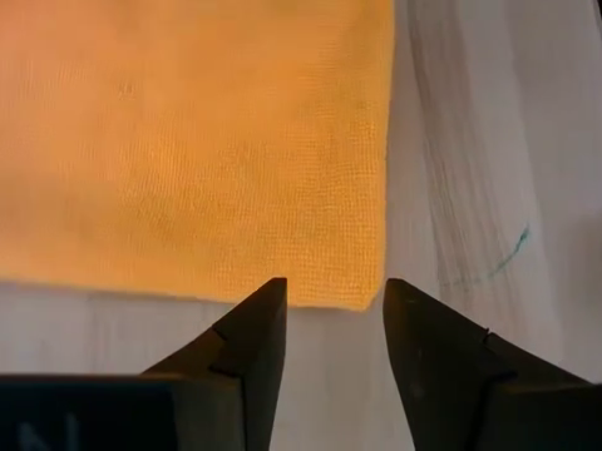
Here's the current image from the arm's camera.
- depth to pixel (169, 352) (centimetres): 15.6
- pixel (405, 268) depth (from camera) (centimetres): 16.4
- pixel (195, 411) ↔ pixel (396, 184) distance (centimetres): 14.7
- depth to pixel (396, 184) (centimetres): 17.3
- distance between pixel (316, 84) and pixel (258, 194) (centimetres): 5.3
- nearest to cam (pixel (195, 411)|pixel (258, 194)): pixel (195, 411)
